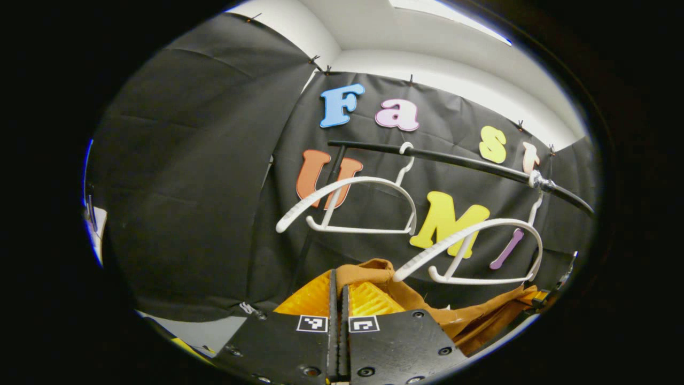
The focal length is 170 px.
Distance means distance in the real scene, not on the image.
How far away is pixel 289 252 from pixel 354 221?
379 mm

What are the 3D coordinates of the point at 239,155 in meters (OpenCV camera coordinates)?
(-0.464, -0.200, 0.634)

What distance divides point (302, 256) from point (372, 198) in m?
0.453

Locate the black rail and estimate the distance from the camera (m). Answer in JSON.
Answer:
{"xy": [459, 160], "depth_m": 0.203}

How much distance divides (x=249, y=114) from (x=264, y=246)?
0.743m

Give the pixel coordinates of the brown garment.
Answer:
[470,315]

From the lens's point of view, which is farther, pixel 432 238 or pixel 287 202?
pixel 287 202

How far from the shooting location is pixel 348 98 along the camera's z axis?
75.0cm

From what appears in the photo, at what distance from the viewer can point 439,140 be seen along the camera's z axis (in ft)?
2.154

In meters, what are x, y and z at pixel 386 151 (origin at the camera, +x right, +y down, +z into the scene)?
(0.073, -0.089, 0.292)

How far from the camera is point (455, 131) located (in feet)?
2.099

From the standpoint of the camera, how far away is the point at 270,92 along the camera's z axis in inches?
25.06

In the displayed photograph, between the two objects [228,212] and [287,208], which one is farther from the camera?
[287,208]

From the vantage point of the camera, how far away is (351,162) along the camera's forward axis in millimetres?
726

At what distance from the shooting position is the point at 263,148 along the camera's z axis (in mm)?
724

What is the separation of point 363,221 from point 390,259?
0.223m

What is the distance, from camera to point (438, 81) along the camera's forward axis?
0.680 m

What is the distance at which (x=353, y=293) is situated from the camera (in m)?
0.098
